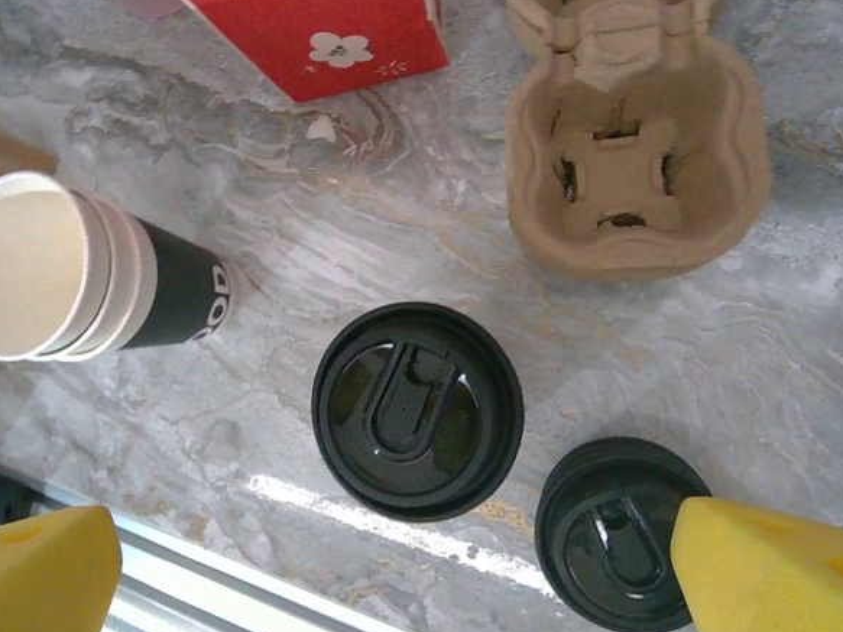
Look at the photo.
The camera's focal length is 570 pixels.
Camera's view: is rightward or leftward the way to push the lidded cup so it ends up touching the pulp carrier? Answer: Rightward
In pixel coordinates where y counts downward from the top row, which of the pulp carrier or the lidded cup has the larger y value? Answer: The lidded cup
To put a marker next to the lidded cup on the side farthest from the spare lid, should it go on the right or left of the lidded cup in the photo? Answer: Left
From the camera's view, to which side is the pulp carrier displaced from the gripper, right or left? Answer: Right
Does the right half of the photo contain less or more of the spare lid than the left half? Answer: More
